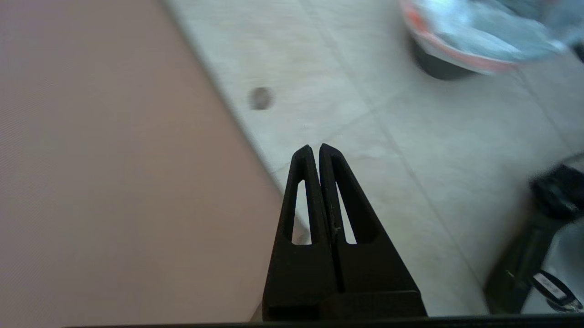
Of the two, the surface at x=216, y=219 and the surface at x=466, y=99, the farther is the surface at x=466, y=99.
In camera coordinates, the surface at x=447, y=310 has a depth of 71.6 centimeters.
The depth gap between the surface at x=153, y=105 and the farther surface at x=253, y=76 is 29.7 centimeters.
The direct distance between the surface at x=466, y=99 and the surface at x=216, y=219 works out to 60.4 centimeters.
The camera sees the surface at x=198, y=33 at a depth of 80.6 centimeters.
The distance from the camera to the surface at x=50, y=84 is 35.8 centimeters.
